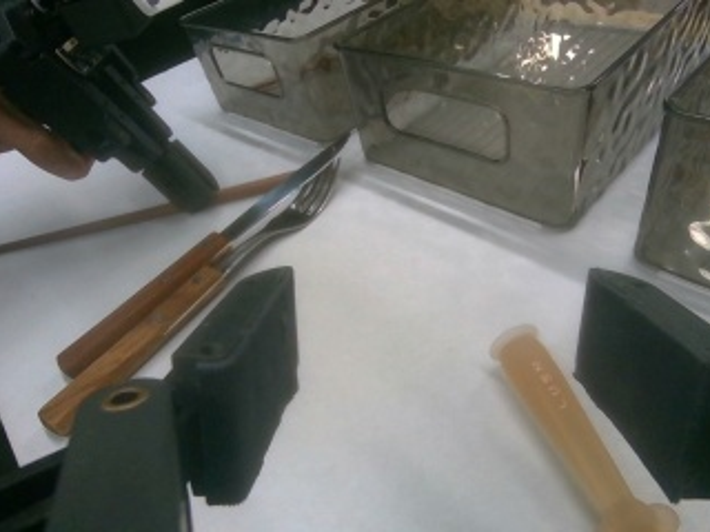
Please tell me the depth of the spot at (524, 495) as seen from the camera. (Unit: cm) Answer: around 15.7 centimeters
What's the depth of the spot at (151, 58) in this frame in cm? Answer: around 58.6 centimeters
For my depth test, please say which of the spot at (688, 422) and the spot at (291, 342) is the farther object. Answer: the spot at (291, 342)
Between the spot at (222, 87) and the spot at (291, 342), what's the distance in cm? Answer: around 36.3 centimeters
The spot at (524, 495) to the spot at (151, 58), how far in cm? Answer: around 61.2 centimeters
